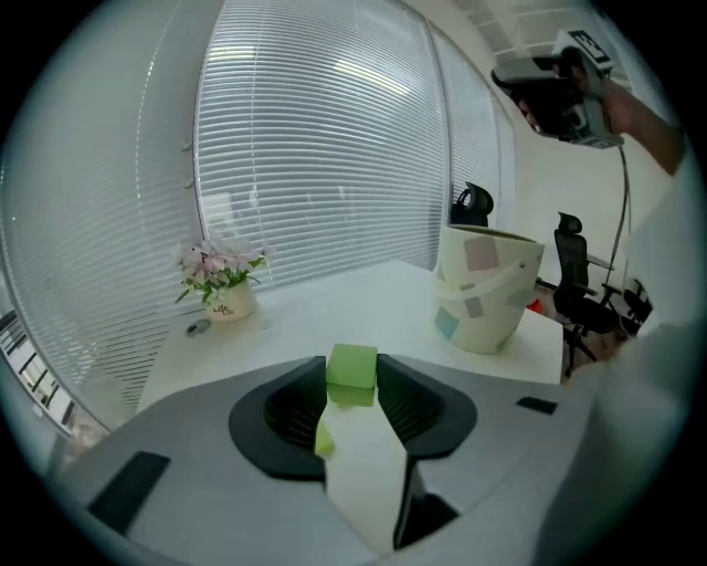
what depth is the pale bucket near (486, 289) at
7.8 inches

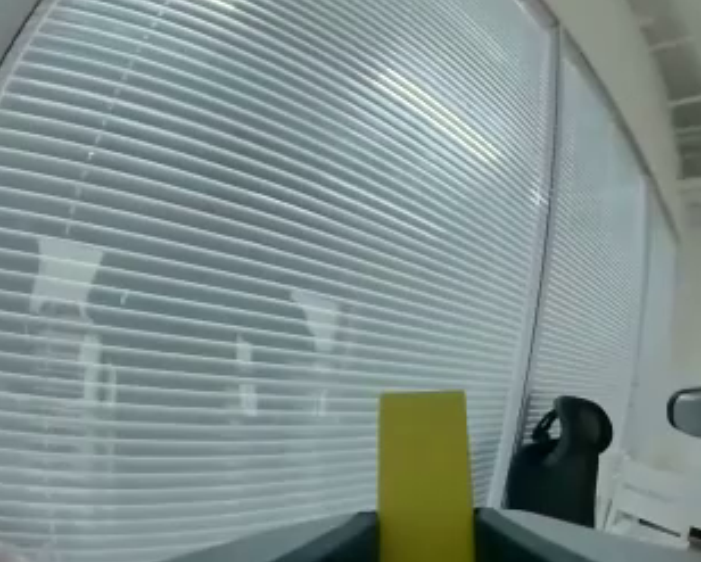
what depth is the yellow block near (426, 483) at
3.7 inches

